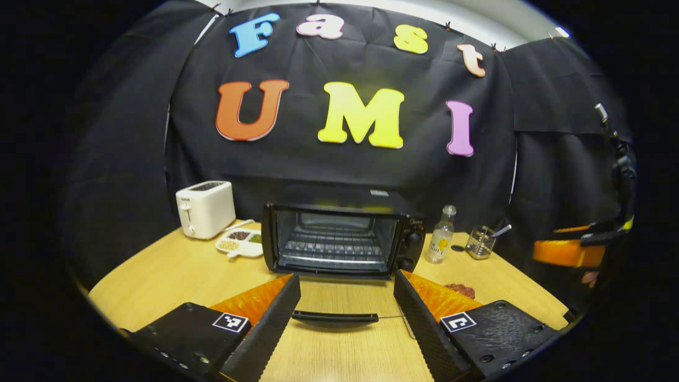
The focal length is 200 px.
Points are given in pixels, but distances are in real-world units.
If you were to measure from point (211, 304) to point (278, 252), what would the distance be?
0.196m

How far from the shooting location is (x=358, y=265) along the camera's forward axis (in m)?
0.394

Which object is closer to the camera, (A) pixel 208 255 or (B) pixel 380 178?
(A) pixel 208 255

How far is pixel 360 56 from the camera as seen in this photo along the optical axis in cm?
64.2

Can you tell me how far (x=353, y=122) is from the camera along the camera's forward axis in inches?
27.14

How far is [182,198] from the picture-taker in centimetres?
41.3

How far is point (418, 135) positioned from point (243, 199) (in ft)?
2.421

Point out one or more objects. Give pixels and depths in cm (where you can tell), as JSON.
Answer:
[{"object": "black glass-fronted electric oven", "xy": [343, 240]}, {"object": "white toaster", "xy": [205, 208], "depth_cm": 44.9}, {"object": "door handle", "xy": [335, 317], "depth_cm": 23.8}, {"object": "table", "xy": [166, 273]}]

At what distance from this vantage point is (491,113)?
664mm

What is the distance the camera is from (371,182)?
28.63 inches

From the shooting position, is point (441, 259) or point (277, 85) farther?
point (277, 85)

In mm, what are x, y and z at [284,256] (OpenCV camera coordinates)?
(-120, 160, 396)

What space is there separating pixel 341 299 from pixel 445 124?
0.798m

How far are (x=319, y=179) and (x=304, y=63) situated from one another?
1.796ft

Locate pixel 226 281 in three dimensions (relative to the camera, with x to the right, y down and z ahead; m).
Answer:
(-0.244, 0.217, 0.330)

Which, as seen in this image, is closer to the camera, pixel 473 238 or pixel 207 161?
pixel 473 238

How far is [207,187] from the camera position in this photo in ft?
1.674

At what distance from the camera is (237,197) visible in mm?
708
